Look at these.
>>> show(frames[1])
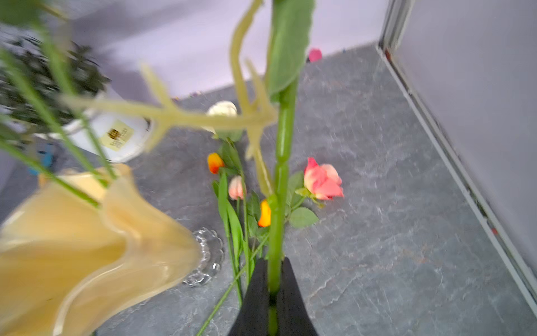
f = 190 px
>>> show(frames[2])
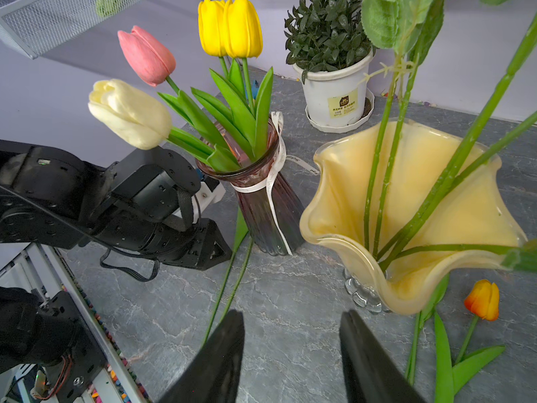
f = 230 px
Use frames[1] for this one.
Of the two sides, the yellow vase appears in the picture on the left.
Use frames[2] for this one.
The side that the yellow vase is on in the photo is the right.
